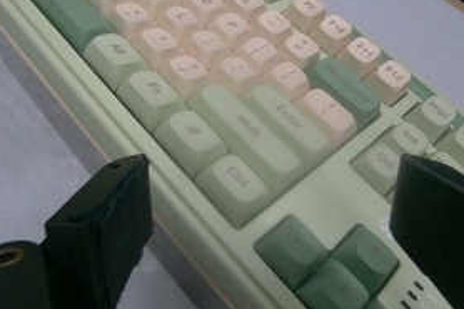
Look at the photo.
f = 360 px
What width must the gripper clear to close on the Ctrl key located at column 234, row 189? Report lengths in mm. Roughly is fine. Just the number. 22
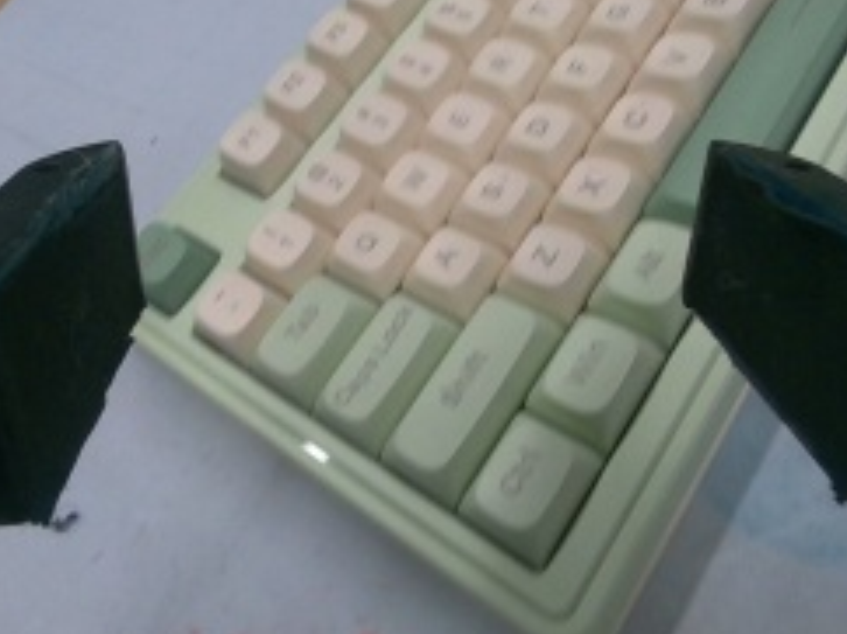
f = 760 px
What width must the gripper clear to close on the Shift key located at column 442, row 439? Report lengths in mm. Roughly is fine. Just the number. 16
